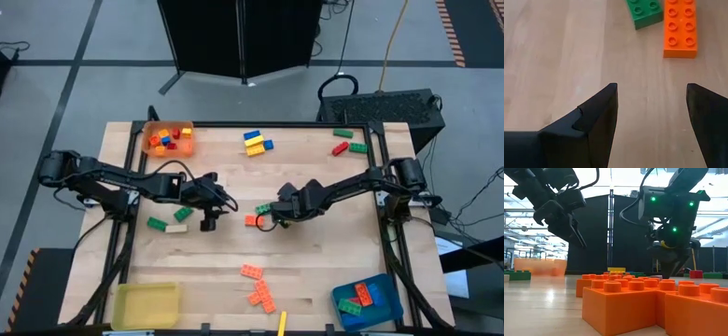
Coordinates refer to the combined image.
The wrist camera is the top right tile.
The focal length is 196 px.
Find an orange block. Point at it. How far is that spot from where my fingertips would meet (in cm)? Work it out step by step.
Where the fingertips would meet: at (651, 95), depth ≈ 11.0 cm
Orange block: at (681, 25), depth ≈ 19.0 cm
Ahead = object depth - fingertip depth = 19.0 - 11.0 = 8.0 cm
Right of the fingertips ≈ 3.6 cm
Down from the fingertips ≈ -5.5 cm
Total distance = √(ahead² + right² + down²) = √(8.0² + 3.6² + (-5.5)²) = 10.4 cm
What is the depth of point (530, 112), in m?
0.193
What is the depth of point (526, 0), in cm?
24.5
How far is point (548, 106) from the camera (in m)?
0.194
